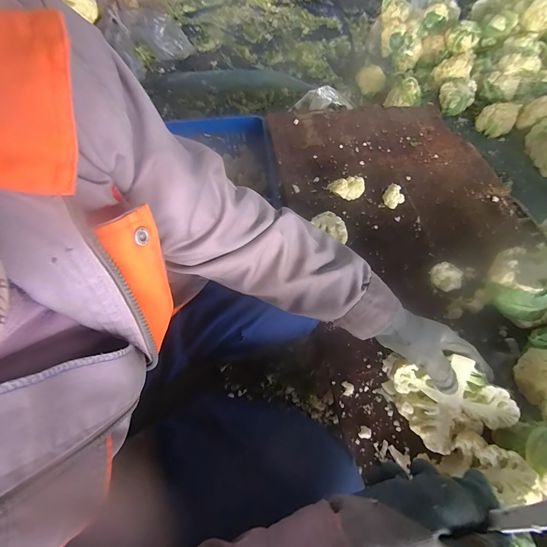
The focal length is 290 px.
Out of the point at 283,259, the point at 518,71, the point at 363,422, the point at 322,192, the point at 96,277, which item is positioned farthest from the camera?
the point at 518,71

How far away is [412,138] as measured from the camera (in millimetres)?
751

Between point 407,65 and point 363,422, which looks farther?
point 407,65

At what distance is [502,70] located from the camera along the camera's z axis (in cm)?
121.7

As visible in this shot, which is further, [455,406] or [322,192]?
[322,192]

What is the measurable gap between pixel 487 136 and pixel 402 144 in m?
0.774

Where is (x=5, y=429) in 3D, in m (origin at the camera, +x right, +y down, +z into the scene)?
(-0.124, 0.072, 0.132)

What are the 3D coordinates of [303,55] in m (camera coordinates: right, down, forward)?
(0.192, -1.376, 1.807)

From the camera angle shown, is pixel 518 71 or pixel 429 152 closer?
pixel 429 152

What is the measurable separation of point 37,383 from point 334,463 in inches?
10.99

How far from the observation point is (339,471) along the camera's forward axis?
0.293m

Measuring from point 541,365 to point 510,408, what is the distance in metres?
0.091

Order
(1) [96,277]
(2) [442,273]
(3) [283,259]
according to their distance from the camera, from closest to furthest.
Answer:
(1) [96,277], (3) [283,259], (2) [442,273]

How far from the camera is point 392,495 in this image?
0.187 meters

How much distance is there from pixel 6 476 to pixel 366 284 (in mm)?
338

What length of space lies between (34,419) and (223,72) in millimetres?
1920

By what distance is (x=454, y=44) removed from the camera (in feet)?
4.522

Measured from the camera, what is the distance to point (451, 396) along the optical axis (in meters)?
0.364

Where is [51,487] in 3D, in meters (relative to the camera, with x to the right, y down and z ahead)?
(-0.114, 0.110, 0.147)

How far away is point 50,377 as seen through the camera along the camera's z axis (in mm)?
154

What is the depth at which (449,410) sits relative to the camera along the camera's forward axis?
367mm

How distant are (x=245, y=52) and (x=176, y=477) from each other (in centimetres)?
226.1

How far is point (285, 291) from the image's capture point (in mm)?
340
